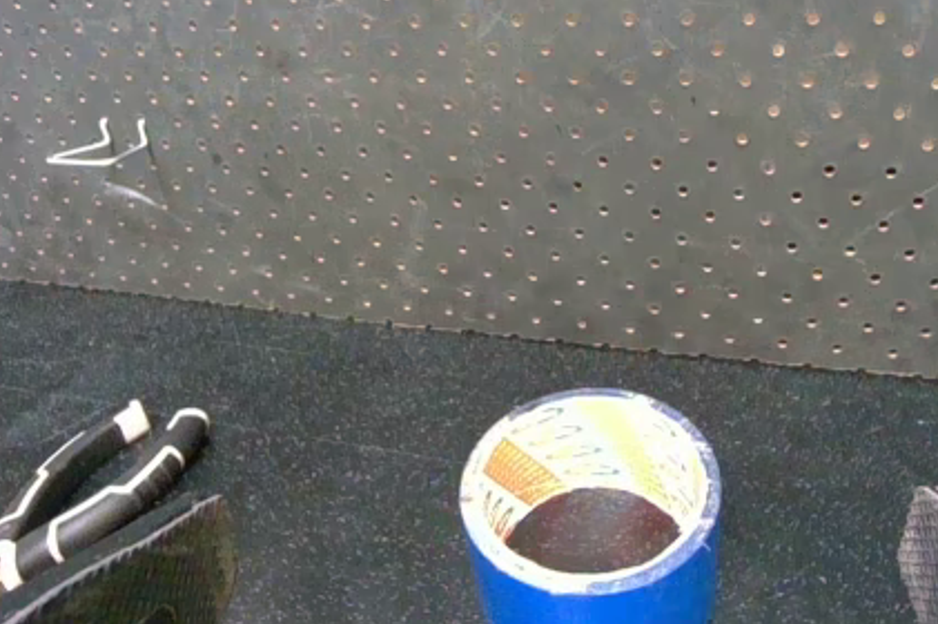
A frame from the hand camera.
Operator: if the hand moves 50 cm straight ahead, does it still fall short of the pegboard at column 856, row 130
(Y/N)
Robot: N
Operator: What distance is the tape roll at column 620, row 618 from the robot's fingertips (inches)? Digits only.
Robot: 5.5
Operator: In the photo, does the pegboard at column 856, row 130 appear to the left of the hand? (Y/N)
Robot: N
